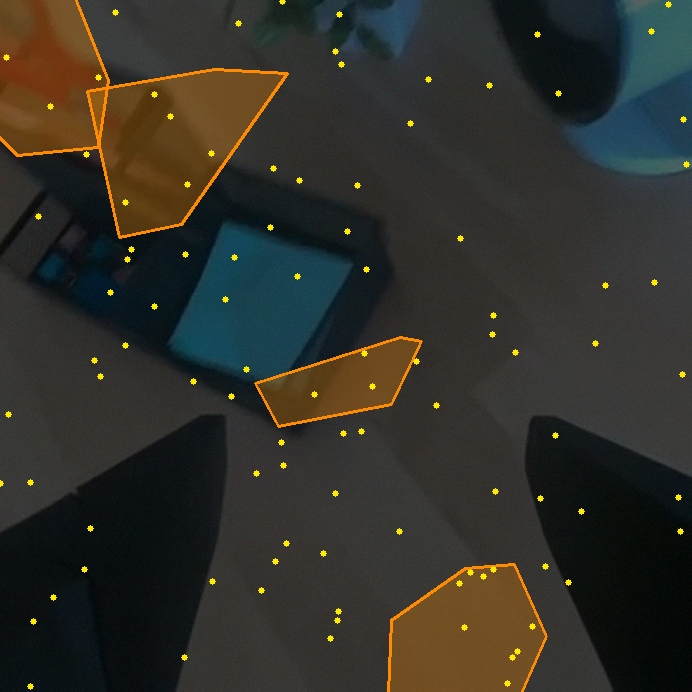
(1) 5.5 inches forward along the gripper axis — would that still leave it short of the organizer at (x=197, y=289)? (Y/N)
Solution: Y
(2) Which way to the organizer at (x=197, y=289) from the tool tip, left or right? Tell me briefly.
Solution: Relative to the end effector, the organizer at (x=197, y=289) falls on the left.
